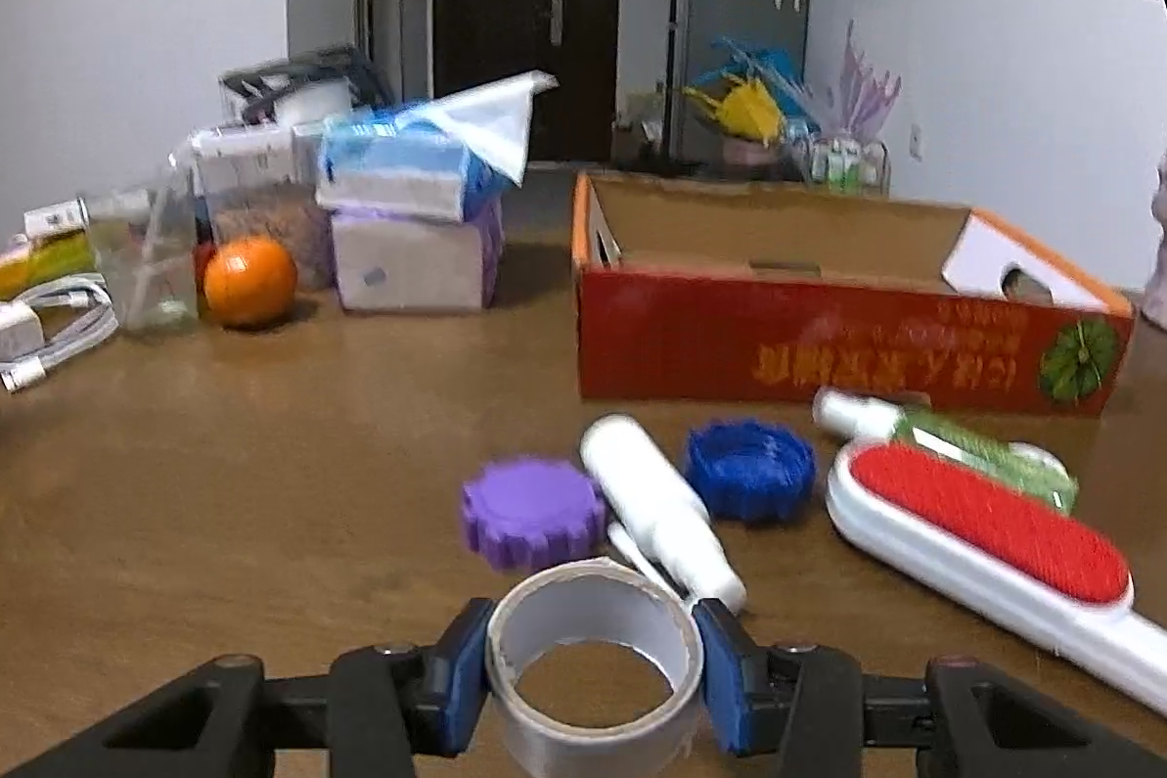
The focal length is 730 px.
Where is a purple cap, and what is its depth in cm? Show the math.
Position in the image: (529, 514)
Endpoints: (460, 514), (607, 514)
Size in the image = 607 − 460 = 147 px
Real size ≈ 5.4 cm
Depth = focal length × real size ÷ size in the image = 730 × 5.4 ÷ 147 = 26.8 cm
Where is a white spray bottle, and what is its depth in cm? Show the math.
Position in the image: (661, 514)
Endpoints: (634, 543), (696, 493)
Size in the image = √((696 − 634)² + (543 − 493)²) = 80 px
Real size ≈ 2.9 cm
Depth = focal length × real size ÷ size in the image = 730 × 2.9 ÷ 80 = 26.5 cm
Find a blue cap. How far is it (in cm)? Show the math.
Position in the image: (749, 470)
Endpoints: (683, 463), (816, 480)
Size in the image = √((816 − 683)² + (480 − 463)²) = 134 px
Real size ≈ 5.4 cm
Depth = focal length × real size ÷ size in the image = 730 × 5.4 ÷ 134 = 29.4 cm
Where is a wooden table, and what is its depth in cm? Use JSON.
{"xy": [231, 489], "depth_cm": 29.8}
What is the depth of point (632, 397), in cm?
37.1
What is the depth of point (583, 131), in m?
4.512
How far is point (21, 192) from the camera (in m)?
2.366
